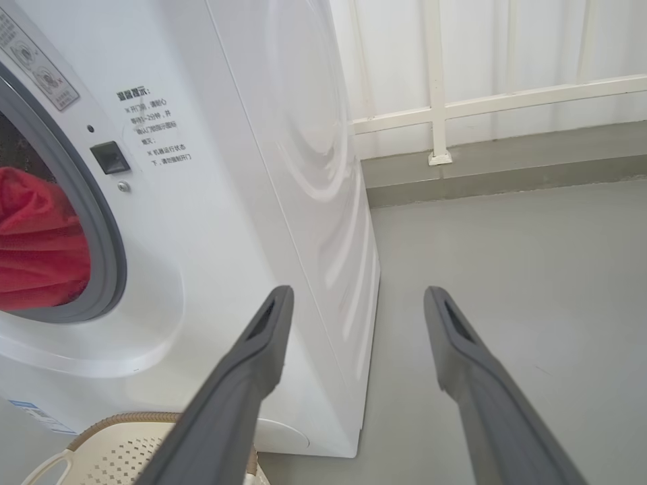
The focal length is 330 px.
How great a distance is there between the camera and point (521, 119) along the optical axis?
990 millimetres

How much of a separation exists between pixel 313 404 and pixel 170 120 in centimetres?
31.4

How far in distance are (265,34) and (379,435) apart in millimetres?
523

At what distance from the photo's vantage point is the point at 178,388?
0.405m

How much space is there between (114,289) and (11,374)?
310 millimetres

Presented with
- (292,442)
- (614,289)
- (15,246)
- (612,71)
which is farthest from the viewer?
(612,71)

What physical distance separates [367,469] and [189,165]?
457mm

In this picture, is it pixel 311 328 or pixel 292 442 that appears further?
pixel 292 442

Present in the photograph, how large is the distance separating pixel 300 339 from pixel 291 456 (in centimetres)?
30.2

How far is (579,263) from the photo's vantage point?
25.16 inches

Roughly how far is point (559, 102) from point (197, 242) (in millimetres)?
1056

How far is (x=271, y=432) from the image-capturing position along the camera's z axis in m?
0.431

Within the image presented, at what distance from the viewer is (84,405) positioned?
1.646 feet

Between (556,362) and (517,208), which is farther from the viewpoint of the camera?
(517,208)

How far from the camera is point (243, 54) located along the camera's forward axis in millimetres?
243

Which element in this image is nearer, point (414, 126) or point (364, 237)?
point (364, 237)

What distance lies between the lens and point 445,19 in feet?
2.796

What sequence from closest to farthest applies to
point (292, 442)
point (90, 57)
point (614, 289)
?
point (90, 57) < point (292, 442) < point (614, 289)

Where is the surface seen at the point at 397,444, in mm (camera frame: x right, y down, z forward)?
(106, 290, 468)

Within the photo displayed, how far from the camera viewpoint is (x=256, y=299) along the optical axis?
281mm

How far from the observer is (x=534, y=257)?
2.254 feet

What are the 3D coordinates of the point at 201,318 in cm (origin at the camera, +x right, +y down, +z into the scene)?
(-11.1, 6.9, 31.1)

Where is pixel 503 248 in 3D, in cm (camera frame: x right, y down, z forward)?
(41.3, 1.5, 73.6)
